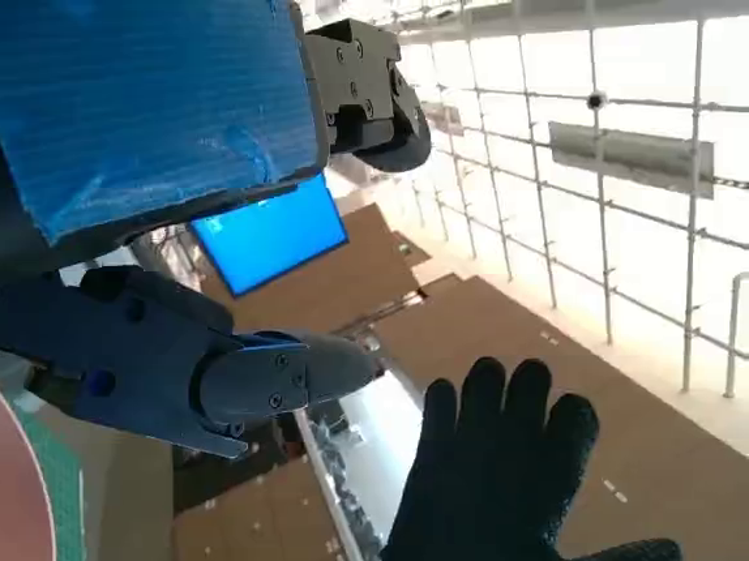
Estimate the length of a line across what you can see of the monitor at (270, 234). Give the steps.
Actual size ≈ 36.4 cm
Opposite edges: (212, 260), (335, 207)
Size in the image = √((335 - 212)² + (260 - 207)²) = 134 px
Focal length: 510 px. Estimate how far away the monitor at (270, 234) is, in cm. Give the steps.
Depth = focal length · actual size / size in the image = 510 · 36.4 / 134 = 138.5 cm
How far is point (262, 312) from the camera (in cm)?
346.3
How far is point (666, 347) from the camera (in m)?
3.209
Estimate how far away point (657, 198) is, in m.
2.922
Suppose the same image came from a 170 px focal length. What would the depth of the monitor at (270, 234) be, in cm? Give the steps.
Depth = focal length · actual size / size in the image = 170 · 36.4 / 134 = 46.2 cm
